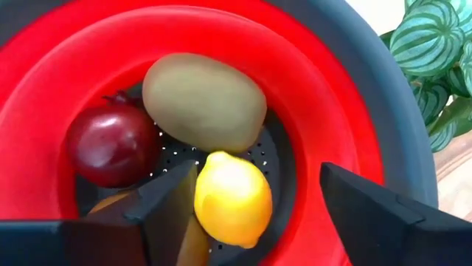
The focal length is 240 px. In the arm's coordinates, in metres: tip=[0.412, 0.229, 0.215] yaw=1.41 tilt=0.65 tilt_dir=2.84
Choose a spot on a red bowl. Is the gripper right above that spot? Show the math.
Red bowl: at (310, 111)
Spot straight below the gripper: (255, 179)
Offset right in the picture ≈ 0.030 m
Offset up in the picture ≈ 0.036 m
Picture right, in the arm's axes = (cos(yaw), sin(yaw)) = (cos(1.41), sin(1.41)) = (0.160, 0.987)
Picture up, in the arm's axes = (-sin(yaw), cos(yaw)) = (-0.987, 0.160)
Move = offset right * picture right + offset up * picture up = 0.030 * (0.160, 0.987) + 0.036 * (-0.987, 0.160) = (-0.031, 0.035) m
Target = tip + move = (0.412, 0.229) + (-0.031, 0.035) = (0.381, 0.264) m
Distance to move = sqrt((-0.031)^2 + 0.035^2) = 0.047 m
Lined up (within 0.02 m)? 0.047 >= 0.02, so no
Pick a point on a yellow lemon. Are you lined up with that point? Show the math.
Yellow lemon: at (232, 199)
Spot straight below the gripper: (255, 179)
Offset right in the picture ≈ -0.012 m
Offset up in the picture ≈ -0.010 m
Picture right, in the arm's axes = (cos(yaw), sin(yaw)) = (cos(1.41), sin(1.41)) = (0.160, 0.987)
Picture up, in the arm's axes = (-sin(yaw), cos(yaw)) = (-0.987, 0.160)
Move = offset right * picture right + offset up * picture up = -0.012 * (0.160, 0.987) + (-0.010) * (-0.987, 0.160) = (0.008, -0.013) m
Target = tip + move = (0.412, 0.229) + (0.008, -0.013) = (0.420, 0.216) m
Distance to move = sqrt(0.008^2 + (-0.013)^2) = 0.015 m
Lined up (within 0.02 m)? 0.015 < 0.02, so yes
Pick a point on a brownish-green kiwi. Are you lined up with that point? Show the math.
Brownish-green kiwi: at (204, 101)
Spot straight below the gripper: (255, 179)
Offset right in the picture ≈ -0.026 m
Offset up in the picture ≈ 0.036 m
Picture right, in the arm's axes = (cos(yaw), sin(yaw)) = (cos(1.41), sin(1.41)) = (0.160, 0.987)
Picture up, in the arm's axes = (-sin(yaw), cos(yaw)) = (-0.987, 0.160)
Move = offset right * picture right + offset up * picture up = -0.026 * (0.160, 0.987) + 0.036 * (-0.987, 0.160) = (-0.040, -0.020) m
Target = tip + move = (0.412, 0.229) + (-0.040, -0.020) = (0.372, 0.209) m
Distance to move = sqrt((-0.040)^2 + (-0.020)^2) = 0.045 m
Lined up (within 0.02 m)? 0.045 >= 0.02, so no
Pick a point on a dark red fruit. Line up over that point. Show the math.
Dark red fruit: at (110, 144)
Spot straight below the gripper: (255, 179)
Offset right in the picture ≈ -0.071 m
Offset up in the picture ≈ 0.016 m
Picture right, in the arm's axes = (cos(yaw), sin(yaw)) = (cos(1.41), sin(1.41)) = (0.160, 0.987)
Picture up, in the arm's axes = (-sin(yaw), cos(yaw)) = (-0.987, 0.160)
Move = offset right * picture right + offset up * picture up = -0.071 * (0.160, 0.987) + 0.016 * (-0.987, 0.160) = (-0.027, -0.068) m
Target = tip + move = (0.412, 0.229) + (-0.027, -0.068) = (0.385, 0.161) m
Distance to move = sqrt((-0.027)^2 + (-0.068)^2) = 0.073 m
Lined up to begin with (within 0.02 m)? 0.073 >= 0.02, so no
